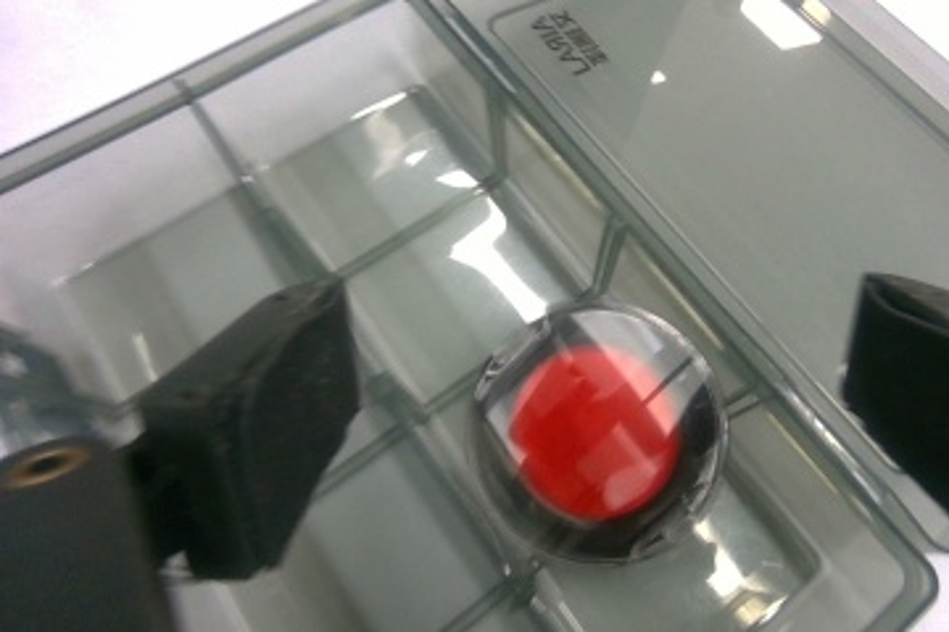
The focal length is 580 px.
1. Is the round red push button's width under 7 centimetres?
yes
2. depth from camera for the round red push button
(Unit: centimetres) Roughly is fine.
15 centimetres
